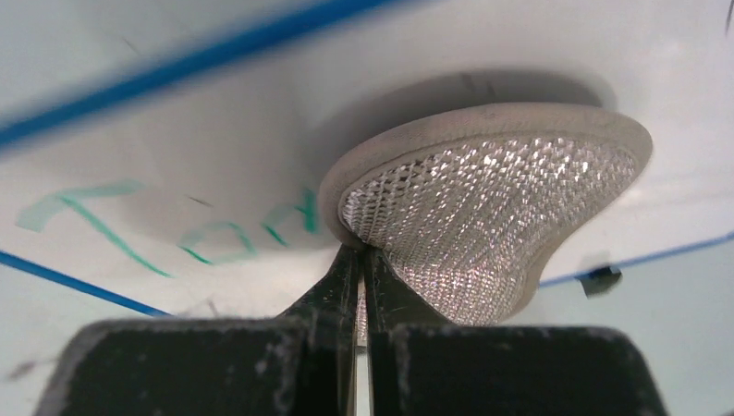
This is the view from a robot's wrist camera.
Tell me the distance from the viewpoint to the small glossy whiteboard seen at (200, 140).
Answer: 9.4 centimetres
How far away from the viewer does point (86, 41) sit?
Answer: 24.6 centimetres
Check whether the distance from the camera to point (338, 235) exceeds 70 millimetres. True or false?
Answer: true
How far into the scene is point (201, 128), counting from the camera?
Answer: 9.1 centimetres
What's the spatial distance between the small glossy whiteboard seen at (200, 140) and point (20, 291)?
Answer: 31.0 centimetres
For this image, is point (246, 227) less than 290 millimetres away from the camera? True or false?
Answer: true
